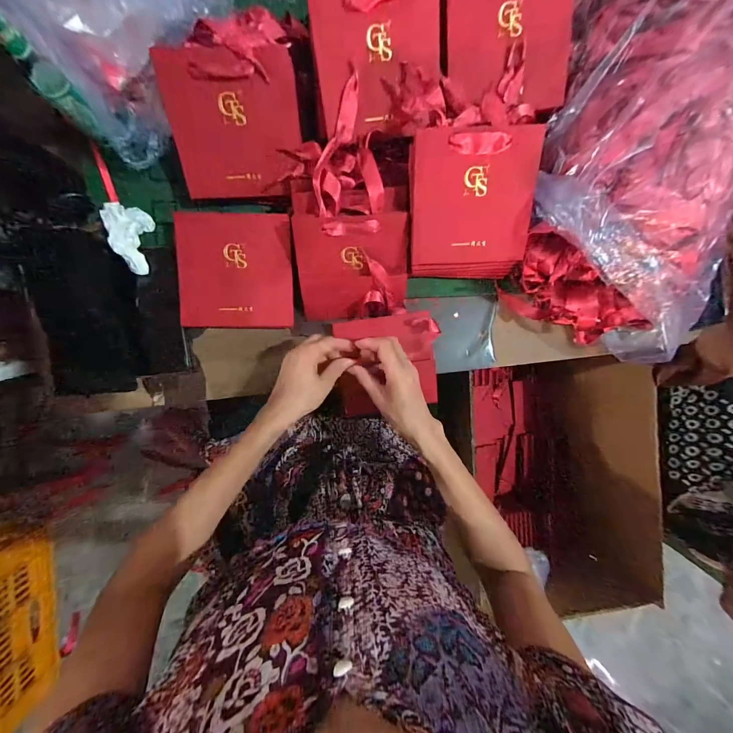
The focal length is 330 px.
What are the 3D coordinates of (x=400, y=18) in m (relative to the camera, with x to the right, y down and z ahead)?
(0.037, -0.374, 0.354)

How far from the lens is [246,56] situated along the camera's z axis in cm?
34.4

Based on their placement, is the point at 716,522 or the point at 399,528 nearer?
the point at 399,528

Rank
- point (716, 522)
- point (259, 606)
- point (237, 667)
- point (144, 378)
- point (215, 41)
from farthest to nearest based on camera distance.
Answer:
point (716, 522) > point (144, 378) > point (215, 41) > point (259, 606) > point (237, 667)

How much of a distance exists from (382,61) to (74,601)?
1365mm

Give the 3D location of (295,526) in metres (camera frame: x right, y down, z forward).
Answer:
(-0.075, 0.170, 0.348)

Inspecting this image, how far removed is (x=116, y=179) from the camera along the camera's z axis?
0.426 m

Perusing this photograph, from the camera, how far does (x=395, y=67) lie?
374 millimetres

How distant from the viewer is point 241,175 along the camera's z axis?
1.316 feet

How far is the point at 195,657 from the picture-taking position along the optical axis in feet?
0.808

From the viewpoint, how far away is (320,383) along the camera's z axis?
398 mm

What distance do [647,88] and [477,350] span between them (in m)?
0.338

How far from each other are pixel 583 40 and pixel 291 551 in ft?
2.173

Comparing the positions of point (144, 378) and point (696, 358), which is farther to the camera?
point (696, 358)

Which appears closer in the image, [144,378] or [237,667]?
[237,667]

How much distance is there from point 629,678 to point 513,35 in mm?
1750

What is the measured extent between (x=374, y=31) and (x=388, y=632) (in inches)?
22.49

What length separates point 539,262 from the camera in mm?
417

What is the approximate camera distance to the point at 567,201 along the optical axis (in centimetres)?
36.3

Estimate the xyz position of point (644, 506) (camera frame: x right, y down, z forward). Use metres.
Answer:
(0.552, 0.278, 0.652)

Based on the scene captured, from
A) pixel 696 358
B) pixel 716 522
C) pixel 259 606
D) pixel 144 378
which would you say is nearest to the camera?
pixel 259 606

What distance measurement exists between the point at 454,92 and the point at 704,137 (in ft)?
0.876

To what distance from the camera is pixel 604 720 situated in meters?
0.233
